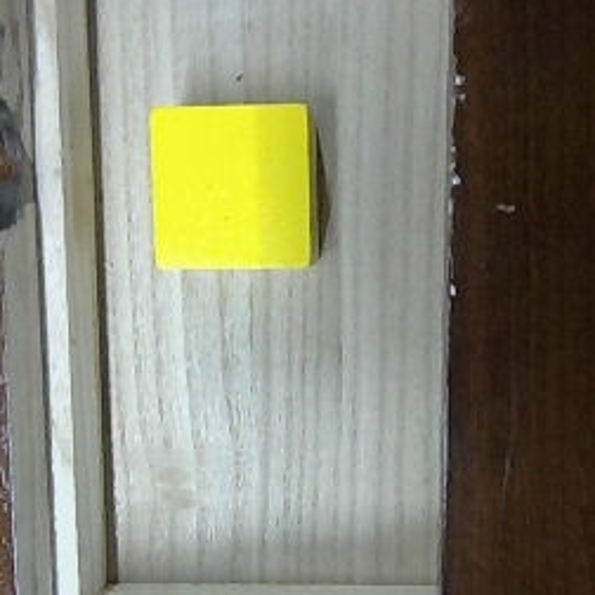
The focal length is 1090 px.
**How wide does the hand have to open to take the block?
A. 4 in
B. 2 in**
B.

